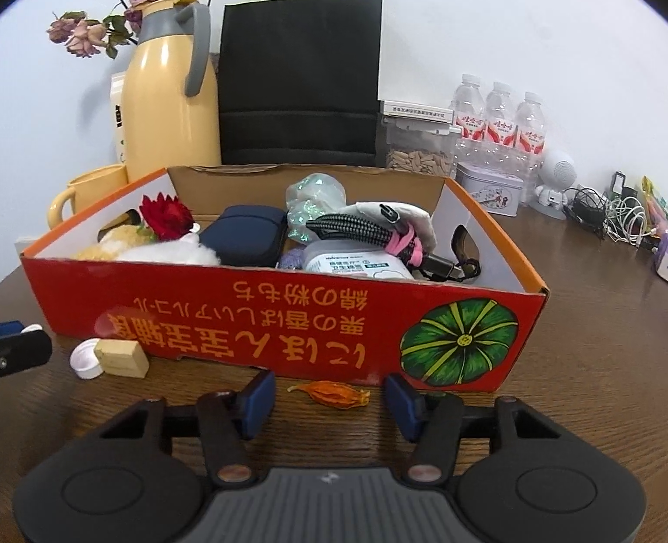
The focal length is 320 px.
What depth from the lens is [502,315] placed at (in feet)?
0.435

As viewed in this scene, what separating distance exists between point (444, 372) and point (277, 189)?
0.265 meters

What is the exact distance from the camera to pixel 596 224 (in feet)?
1.608

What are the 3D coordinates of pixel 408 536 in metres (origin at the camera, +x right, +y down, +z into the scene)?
(0.012, 0.040, 0.036)

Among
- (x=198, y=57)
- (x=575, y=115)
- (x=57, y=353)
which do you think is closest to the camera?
(x=57, y=353)

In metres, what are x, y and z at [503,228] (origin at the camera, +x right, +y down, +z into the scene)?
(0.240, -0.065, 0.412)

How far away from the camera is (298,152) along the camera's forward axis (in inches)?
18.74

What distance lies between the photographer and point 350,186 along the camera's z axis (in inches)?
13.24

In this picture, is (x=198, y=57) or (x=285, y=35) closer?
(x=198, y=57)

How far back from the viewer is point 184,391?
15.5 cm

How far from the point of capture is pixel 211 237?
23.7 cm

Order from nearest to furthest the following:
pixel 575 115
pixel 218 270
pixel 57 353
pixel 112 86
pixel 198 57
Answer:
pixel 218 270, pixel 57 353, pixel 198 57, pixel 112 86, pixel 575 115

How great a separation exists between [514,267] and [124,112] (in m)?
0.466

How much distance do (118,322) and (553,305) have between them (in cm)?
34.3

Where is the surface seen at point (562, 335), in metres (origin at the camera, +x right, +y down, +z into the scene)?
(0.186, 0.047, 0.211)

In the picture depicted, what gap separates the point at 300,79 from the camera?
425 millimetres

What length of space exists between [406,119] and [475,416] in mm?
419

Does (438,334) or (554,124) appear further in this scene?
(554,124)

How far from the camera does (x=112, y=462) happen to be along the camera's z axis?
0.046 meters

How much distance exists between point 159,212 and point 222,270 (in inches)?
4.95

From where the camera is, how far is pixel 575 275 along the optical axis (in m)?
0.306

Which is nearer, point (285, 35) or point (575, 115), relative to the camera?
point (285, 35)

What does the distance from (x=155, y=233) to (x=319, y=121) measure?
1.066 feet
